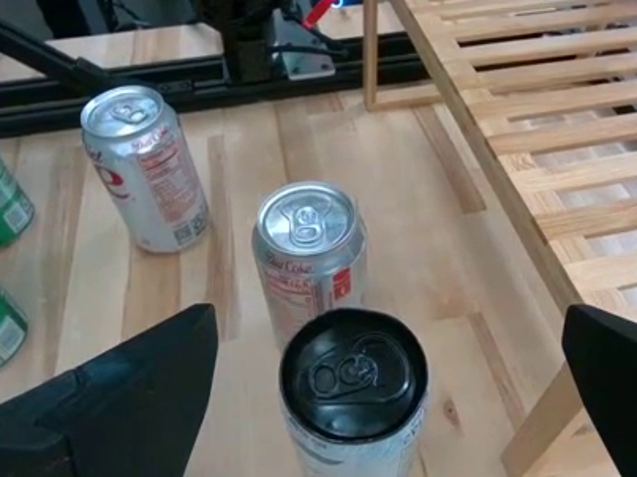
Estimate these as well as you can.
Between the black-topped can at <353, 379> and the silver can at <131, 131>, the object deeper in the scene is the silver can.
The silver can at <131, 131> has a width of 2.4 inches.
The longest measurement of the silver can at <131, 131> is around 5.0 inches.
